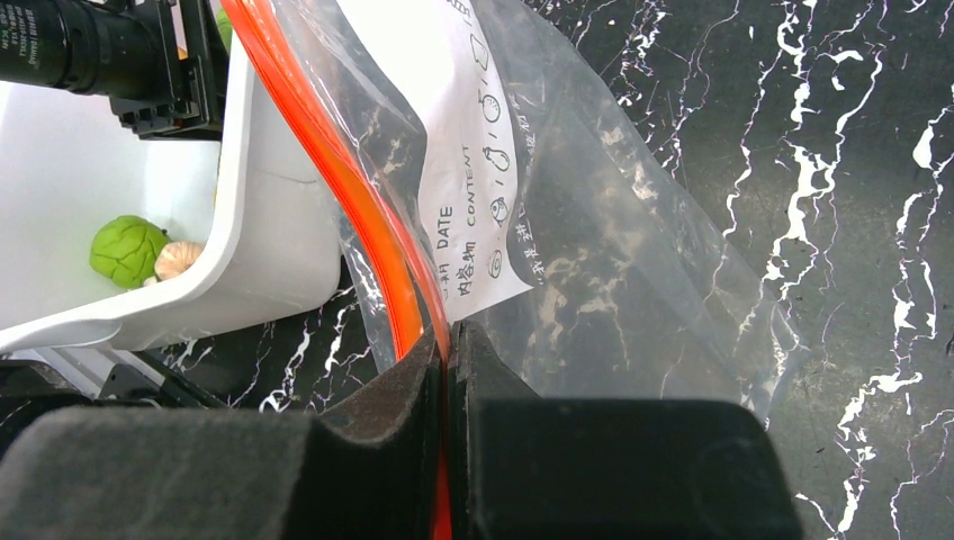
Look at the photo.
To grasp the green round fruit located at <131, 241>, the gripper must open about 0.058 m.
